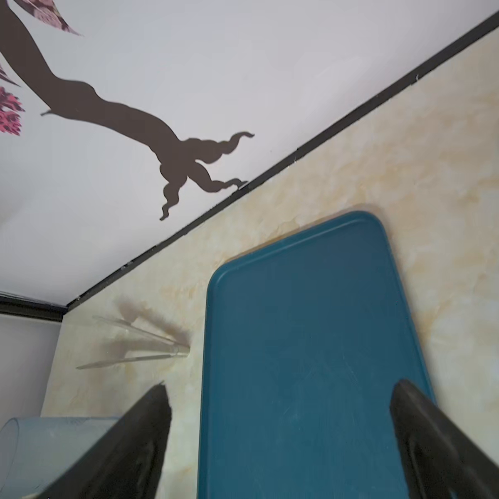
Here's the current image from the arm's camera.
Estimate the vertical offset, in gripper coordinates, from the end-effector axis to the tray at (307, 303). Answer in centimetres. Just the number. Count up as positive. -12.7
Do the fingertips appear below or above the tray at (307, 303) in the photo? below
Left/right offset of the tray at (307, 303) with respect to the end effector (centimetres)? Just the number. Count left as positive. -2.9
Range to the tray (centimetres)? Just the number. 33.9
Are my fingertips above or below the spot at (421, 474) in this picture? above
